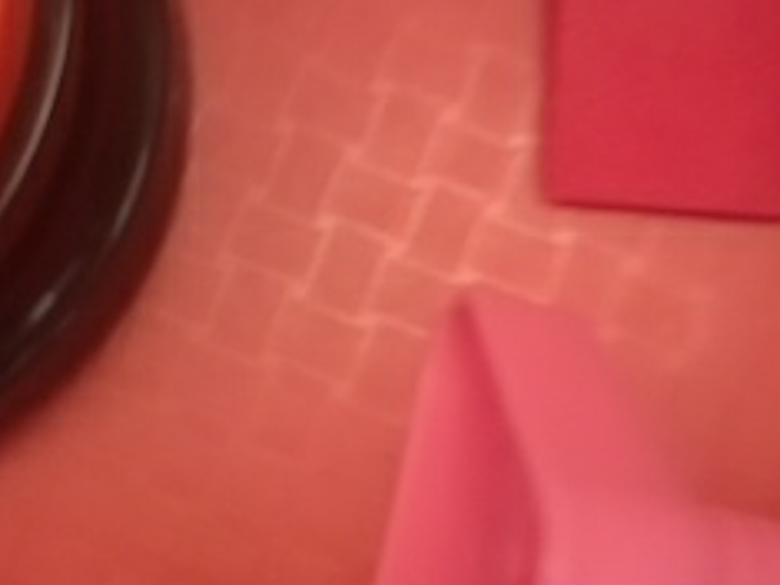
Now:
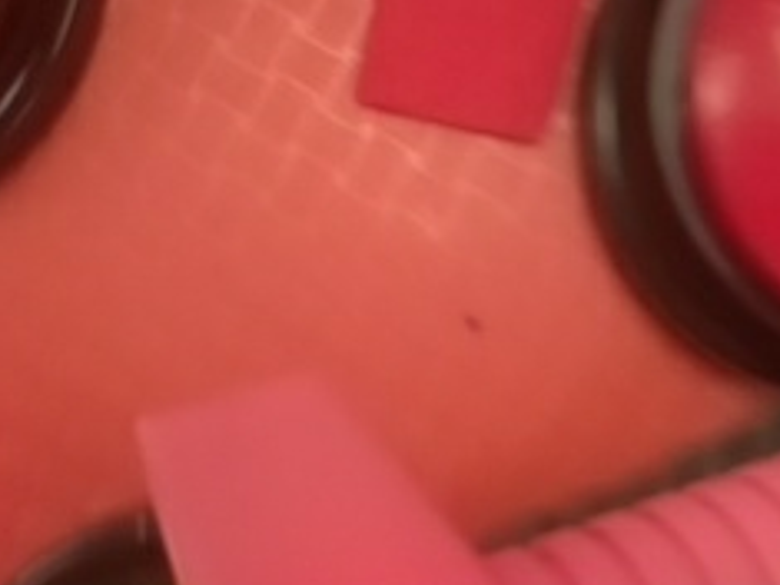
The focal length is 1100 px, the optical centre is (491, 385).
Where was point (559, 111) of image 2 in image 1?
out of view
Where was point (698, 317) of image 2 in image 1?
out of view
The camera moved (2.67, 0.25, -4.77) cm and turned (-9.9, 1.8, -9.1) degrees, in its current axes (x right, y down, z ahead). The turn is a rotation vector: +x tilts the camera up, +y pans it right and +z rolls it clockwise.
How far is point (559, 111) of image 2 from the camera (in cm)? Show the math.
In image 1: out of view, so can't triangulate
Depth by eye ≈ 16.7 cm
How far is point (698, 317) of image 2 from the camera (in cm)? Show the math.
In image 1: out of view, so can't triangulate
Depth by eye ≈ 15.9 cm
